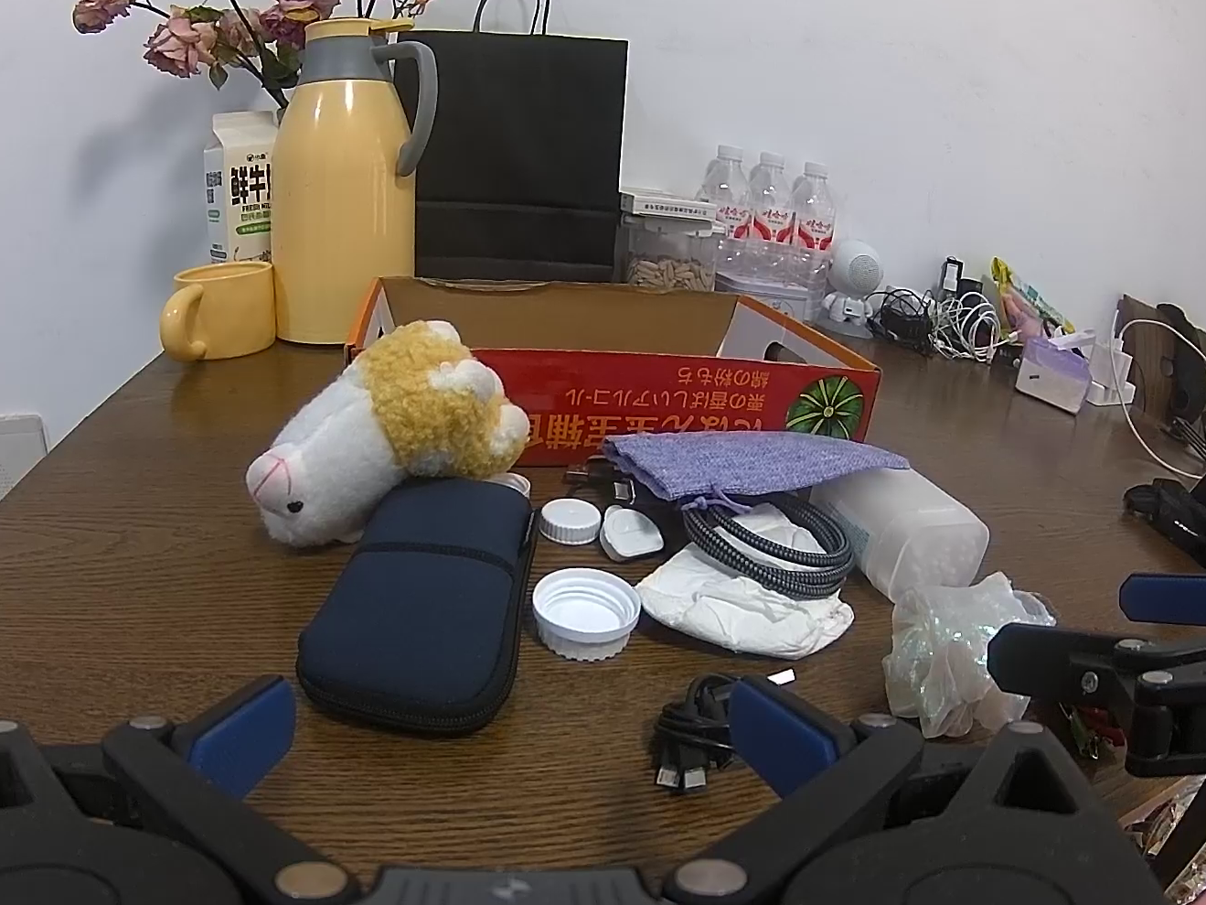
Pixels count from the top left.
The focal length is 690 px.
**If the robot must push one through a tight opening, which is the safer choice, the navy fabric zip case at (x=413, y=634) or the yellow jug at (x=346, y=155)?**
The navy fabric zip case

**If the camera had to face away from the navy fabric zip case at (x=413, y=634), which way would it rotate, right or left?**
Right

